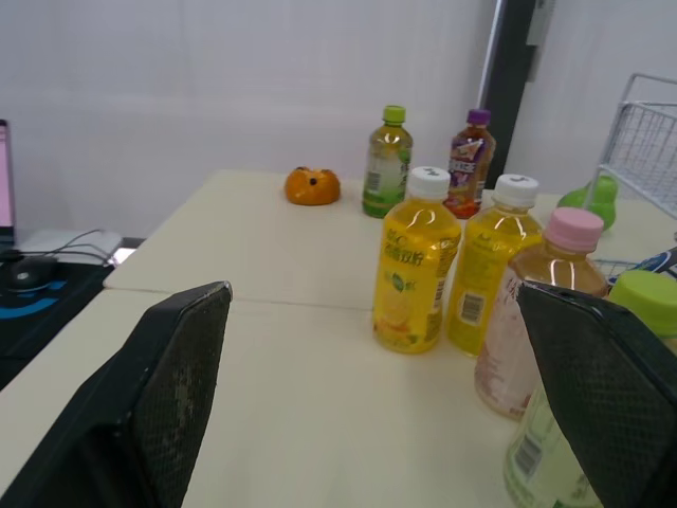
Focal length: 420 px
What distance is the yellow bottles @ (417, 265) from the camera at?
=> ~31.2 centimetres
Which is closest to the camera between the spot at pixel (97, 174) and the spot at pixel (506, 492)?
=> the spot at pixel (506, 492)
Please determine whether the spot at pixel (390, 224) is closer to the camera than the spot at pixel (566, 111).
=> yes
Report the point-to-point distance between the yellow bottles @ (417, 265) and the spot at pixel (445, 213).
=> ~4.4 centimetres
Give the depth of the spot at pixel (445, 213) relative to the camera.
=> ~31.3 centimetres
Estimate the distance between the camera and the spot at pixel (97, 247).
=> ~83.3 centimetres
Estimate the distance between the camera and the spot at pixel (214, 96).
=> ~81.1 centimetres
